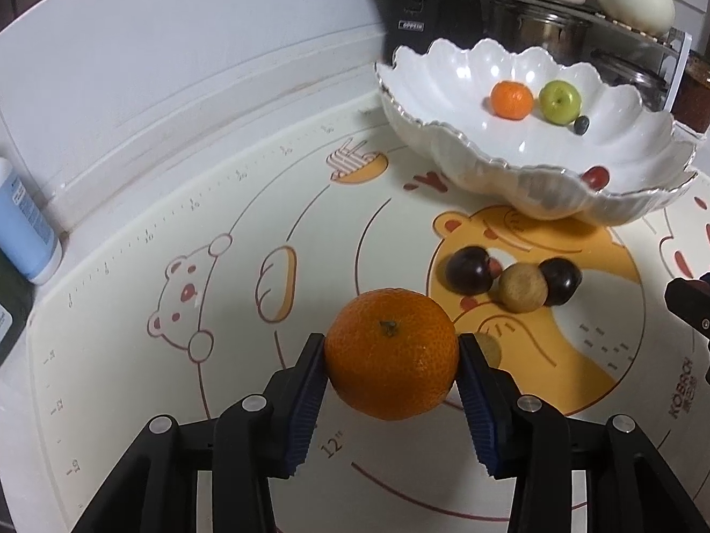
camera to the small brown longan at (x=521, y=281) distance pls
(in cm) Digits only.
16.0
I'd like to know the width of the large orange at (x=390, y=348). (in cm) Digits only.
4.2
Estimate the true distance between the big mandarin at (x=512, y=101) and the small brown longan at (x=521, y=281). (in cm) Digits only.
21.3
